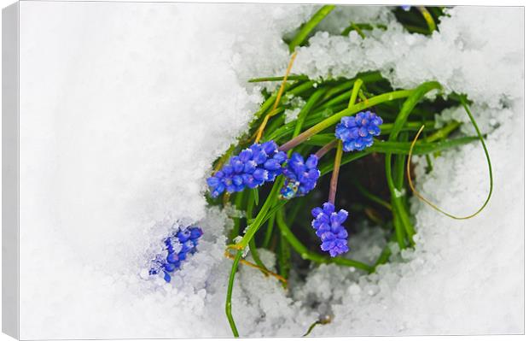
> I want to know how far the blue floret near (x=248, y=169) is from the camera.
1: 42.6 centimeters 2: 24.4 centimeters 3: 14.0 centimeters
1
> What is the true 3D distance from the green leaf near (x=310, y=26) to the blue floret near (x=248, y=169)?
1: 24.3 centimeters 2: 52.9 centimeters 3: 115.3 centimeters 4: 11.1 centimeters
4
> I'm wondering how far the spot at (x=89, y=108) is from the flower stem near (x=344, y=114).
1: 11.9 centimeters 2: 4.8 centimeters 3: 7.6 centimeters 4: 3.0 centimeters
1
